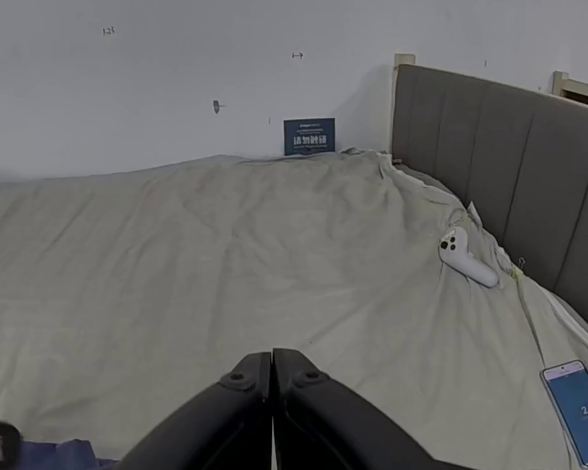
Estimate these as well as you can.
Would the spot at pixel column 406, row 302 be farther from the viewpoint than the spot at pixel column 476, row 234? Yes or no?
No.
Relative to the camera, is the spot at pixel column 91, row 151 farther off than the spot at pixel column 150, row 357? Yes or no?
Yes.
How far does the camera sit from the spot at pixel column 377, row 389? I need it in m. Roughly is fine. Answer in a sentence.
Its depth is about 0.42 m.
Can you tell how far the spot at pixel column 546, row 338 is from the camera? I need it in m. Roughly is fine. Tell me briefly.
Looks like 0.44 m.
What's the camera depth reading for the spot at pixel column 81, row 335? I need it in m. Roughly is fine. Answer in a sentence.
Its depth is about 0.48 m.
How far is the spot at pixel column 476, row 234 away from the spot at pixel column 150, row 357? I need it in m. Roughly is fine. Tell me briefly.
Best guess: 0.59 m.
